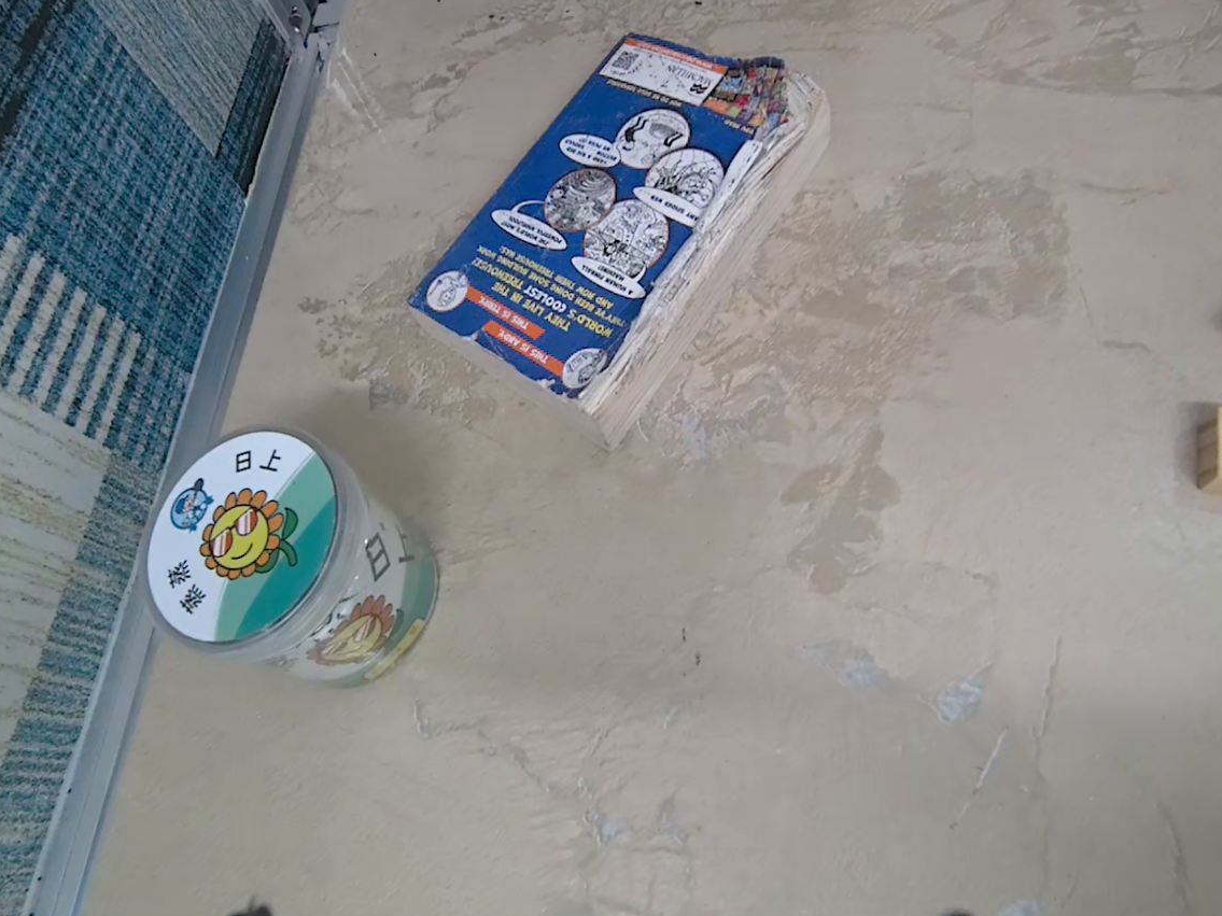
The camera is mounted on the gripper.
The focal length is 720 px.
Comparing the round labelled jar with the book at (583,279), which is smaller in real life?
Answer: round labelled jar
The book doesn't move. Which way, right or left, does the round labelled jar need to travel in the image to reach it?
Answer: right
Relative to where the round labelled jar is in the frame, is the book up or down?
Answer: up
